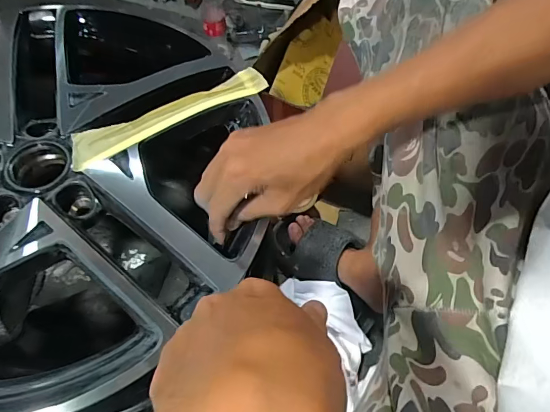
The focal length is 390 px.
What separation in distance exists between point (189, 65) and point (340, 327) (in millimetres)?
454

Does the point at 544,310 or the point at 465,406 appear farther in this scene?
the point at 465,406

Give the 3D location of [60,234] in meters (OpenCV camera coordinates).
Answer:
(-0.195, 0.026, 0.359)

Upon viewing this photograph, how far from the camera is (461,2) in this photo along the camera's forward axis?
1.227 ft

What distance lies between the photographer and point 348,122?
1.001 feet

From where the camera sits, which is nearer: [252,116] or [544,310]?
[544,310]

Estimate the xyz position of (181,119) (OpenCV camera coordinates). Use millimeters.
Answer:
(-102, -94, 429)

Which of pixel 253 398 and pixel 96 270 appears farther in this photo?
pixel 96 270

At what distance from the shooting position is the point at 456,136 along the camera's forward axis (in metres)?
0.388

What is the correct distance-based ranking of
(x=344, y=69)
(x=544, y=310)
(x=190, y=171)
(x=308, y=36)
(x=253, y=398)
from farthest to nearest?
(x=308, y=36) > (x=190, y=171) > (x=344, y=69) > (x=544, y=310) > (x=253, y=398)

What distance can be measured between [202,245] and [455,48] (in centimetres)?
26.4

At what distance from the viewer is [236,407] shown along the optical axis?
11.1cm

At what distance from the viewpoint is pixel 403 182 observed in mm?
394

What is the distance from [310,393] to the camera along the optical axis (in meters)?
0.119

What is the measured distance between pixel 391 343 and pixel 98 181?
1.064 ft

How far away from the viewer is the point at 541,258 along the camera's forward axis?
31.2 centimetres

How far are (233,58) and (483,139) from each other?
30.76 inches

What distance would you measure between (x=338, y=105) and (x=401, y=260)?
0.169 m

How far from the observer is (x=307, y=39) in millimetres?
845

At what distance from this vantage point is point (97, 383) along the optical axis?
30.3 centimetres

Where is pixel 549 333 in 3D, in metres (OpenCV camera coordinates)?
(0.189, 0.088, 0.272)

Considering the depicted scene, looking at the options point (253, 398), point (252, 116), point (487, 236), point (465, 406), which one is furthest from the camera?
point (252, 116)

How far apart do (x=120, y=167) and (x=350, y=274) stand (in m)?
0.399
